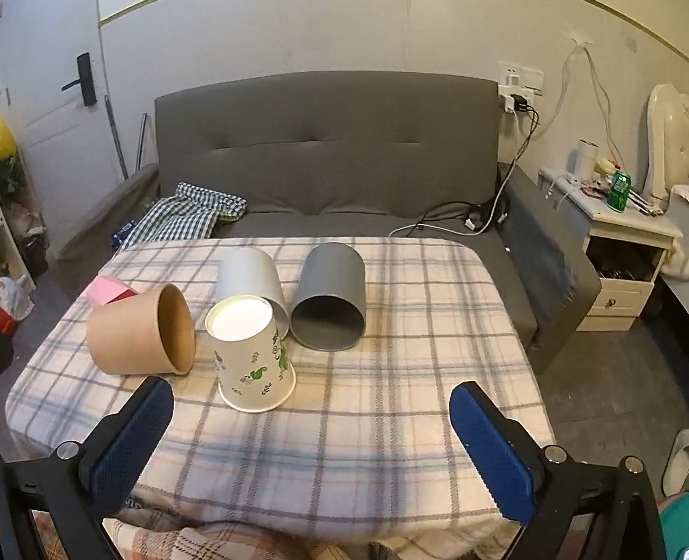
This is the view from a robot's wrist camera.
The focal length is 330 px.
- Does this frame include the tablecloth? Format: JSON
- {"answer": true}
